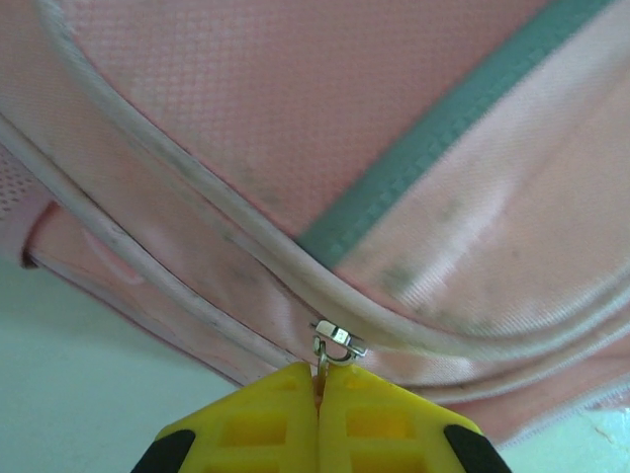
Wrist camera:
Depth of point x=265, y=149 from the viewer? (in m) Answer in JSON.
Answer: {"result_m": 0.077}
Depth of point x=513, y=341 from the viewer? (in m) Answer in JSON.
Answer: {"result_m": 0.082}
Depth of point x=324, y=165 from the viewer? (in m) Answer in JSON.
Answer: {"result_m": 0.078}
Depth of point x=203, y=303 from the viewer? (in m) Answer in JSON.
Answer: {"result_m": 0.106}
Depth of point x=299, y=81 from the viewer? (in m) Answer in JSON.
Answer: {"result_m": 0.080}
